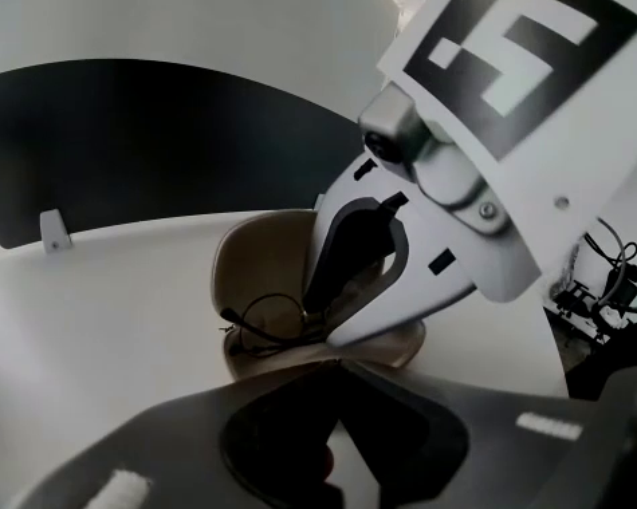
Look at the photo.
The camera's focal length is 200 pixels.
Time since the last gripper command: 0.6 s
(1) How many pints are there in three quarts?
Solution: There are six pints in three quarts.
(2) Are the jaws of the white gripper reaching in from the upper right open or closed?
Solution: The white gripper's jaws are open.
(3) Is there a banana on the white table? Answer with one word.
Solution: No
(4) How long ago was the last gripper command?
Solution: 0.6 seconds ago
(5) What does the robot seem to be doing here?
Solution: It seems to be handling a pair of glasses in an open brown case.
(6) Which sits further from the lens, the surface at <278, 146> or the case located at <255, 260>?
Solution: the surface at <278, 146>
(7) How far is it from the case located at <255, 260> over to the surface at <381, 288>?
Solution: 88mm
